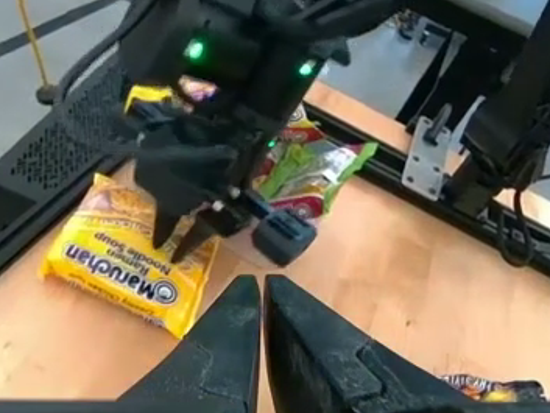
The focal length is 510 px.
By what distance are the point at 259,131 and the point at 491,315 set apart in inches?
14.63

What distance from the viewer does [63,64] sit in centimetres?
200.3

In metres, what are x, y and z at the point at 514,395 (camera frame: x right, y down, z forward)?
(0.142, 0.113, 0.316)

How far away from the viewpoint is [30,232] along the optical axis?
0.410 meters

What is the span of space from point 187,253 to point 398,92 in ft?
8.652

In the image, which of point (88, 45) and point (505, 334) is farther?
point (88, 45)

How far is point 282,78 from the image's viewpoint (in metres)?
0.321

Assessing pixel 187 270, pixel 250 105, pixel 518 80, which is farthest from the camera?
pixel 518 80

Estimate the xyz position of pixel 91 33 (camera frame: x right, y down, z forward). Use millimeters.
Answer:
(-844, -793, 2239)

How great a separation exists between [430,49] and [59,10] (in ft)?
7.704

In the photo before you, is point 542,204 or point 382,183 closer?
point 382,183

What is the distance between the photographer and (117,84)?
1.072m

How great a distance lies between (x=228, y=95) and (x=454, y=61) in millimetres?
731

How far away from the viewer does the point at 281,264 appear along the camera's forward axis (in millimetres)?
353

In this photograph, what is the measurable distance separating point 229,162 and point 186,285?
0.461 feet

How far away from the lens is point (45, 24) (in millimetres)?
2166

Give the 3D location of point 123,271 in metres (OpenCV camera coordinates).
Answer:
(-0.123, 0.053, 0.398)

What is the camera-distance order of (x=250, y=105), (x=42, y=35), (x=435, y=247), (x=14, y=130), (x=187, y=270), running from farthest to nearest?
(x=42, y=35) → (x=14, y=130) → (x=435, y=247) → (x=187, y=270) → (x=250, y=105)

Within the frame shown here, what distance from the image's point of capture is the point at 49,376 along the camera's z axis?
0.347 metres

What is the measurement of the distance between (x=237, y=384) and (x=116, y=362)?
34.9 cm

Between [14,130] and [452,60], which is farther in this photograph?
[14,130]

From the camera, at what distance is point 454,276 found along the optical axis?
59.0cm

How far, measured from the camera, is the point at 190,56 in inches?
10.91
